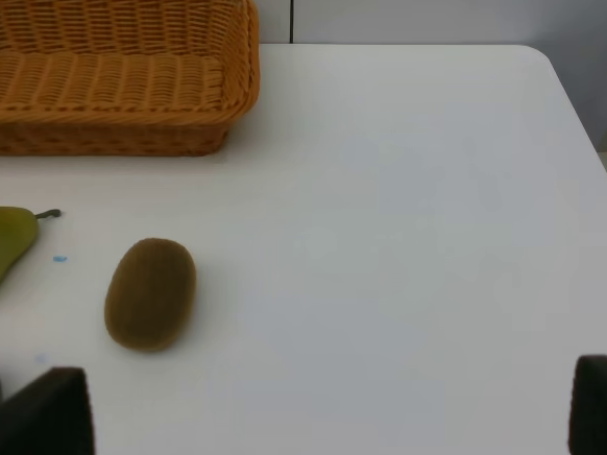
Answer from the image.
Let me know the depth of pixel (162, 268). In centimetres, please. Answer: 42.6
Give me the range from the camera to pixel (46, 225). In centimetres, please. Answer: 50.1
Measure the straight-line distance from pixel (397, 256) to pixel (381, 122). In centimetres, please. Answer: 16.6
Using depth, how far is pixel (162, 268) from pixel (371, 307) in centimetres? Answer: 15.1
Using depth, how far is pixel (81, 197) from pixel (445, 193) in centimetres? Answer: 30.4
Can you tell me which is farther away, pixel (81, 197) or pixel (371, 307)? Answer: pixel (81, 197)
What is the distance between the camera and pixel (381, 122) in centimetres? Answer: 60.1
